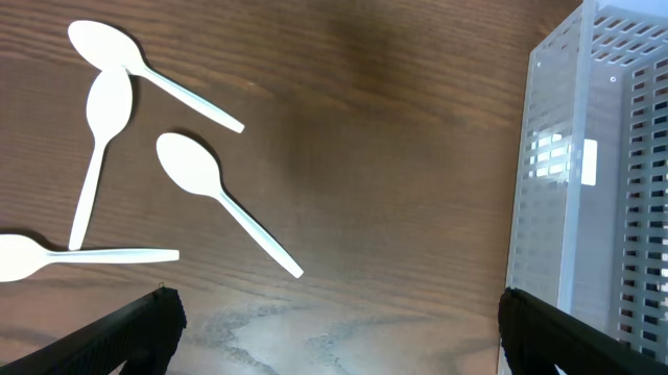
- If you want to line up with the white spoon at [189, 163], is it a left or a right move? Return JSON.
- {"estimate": "left"}
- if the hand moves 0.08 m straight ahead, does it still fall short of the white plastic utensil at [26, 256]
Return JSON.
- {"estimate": true}
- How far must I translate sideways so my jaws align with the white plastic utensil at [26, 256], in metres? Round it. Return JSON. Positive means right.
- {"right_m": -0.26}
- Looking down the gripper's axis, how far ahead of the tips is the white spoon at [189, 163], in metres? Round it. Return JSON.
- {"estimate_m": 0.21}
